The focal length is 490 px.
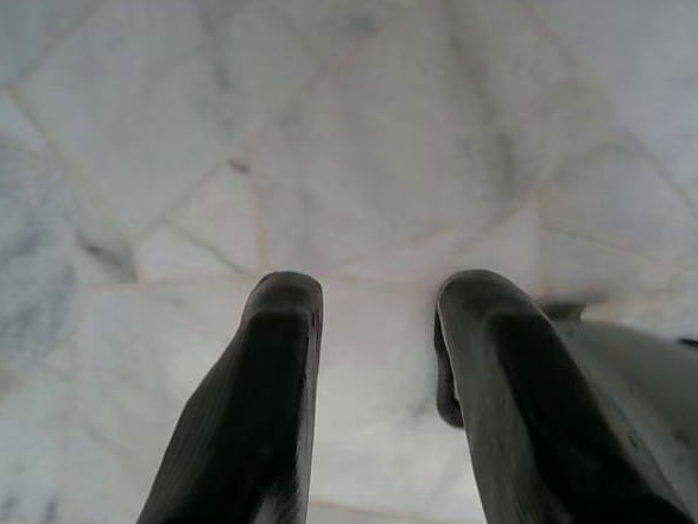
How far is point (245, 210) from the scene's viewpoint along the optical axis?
2.125 feet

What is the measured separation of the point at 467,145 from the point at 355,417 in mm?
383

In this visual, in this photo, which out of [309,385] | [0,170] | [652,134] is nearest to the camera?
[309,385]

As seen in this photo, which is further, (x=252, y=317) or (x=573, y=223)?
(x=573, y=223)

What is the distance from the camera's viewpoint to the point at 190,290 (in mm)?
664

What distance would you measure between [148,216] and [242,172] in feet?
0.48

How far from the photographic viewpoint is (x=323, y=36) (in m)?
0.62

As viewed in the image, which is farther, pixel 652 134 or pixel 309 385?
pixel 652 134

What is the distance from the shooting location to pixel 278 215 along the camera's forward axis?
0.64 m

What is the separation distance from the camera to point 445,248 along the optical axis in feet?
2.03

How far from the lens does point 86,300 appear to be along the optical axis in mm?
693

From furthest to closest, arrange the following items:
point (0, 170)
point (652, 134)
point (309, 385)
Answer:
point (0, 170) → point (652, 134) → point (309, 385)

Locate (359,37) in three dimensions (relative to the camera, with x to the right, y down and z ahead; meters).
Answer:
(0.013, -0.288, 0.618)

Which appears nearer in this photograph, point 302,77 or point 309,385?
point 309,385

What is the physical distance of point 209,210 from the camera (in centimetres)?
65.4

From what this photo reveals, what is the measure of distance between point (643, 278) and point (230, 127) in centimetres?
56.3

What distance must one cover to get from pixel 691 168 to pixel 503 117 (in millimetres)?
233

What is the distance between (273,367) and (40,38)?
3.097 ft

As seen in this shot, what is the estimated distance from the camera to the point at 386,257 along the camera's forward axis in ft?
2.06

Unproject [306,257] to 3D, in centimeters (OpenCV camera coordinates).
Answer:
(-5.5, -0.6, 64.1)

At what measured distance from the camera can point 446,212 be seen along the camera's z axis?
616 millimetres

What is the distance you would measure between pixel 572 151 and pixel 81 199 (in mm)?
669

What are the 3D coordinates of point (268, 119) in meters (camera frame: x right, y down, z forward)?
(-0.105, -0.188, 0.637)
